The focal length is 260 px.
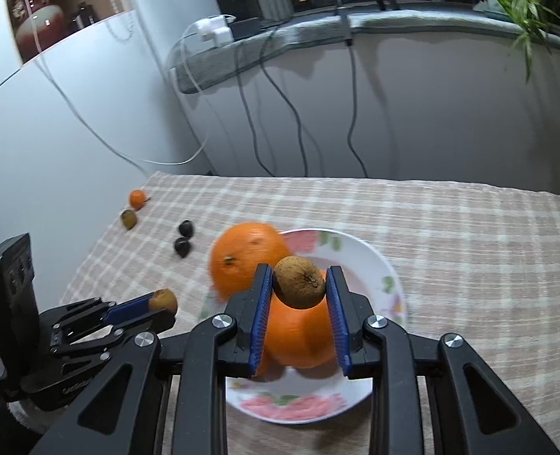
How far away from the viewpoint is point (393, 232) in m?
0.258

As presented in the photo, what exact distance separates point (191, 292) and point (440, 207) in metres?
0.311

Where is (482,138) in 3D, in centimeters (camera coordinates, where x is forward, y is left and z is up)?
(34.2, -37.1, 15.7)

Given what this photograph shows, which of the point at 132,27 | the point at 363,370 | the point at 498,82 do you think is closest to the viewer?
the point at 363,370

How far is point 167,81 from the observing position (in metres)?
0.529

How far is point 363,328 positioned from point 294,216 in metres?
0.250

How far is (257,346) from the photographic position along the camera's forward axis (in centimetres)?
7.9

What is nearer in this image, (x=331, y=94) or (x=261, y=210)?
(x=261, y=210)

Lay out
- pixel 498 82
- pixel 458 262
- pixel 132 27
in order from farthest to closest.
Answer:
pixel 132 27 → pixel 498 82 → pixel 458 262

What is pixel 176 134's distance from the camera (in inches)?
23.84

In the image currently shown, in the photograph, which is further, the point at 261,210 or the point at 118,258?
the point at 118,258

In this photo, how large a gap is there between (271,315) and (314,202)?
0.186 m

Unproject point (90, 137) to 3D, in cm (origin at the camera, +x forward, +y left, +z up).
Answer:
(40.0, 39.6, 17.5)

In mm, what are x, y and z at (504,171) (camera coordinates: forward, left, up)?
(359, -450, 103)

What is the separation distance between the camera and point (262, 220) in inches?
13.17

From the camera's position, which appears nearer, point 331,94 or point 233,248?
point 233,248

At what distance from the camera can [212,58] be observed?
442 millimetres

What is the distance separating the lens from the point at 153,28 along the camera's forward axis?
1.419 ft

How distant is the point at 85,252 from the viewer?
42.3 centimetres

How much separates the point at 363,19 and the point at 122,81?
50.7 centimetres

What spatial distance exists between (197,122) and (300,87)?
1.019ft

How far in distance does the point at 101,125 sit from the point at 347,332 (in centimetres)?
58.0

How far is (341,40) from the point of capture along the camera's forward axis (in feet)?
1.080
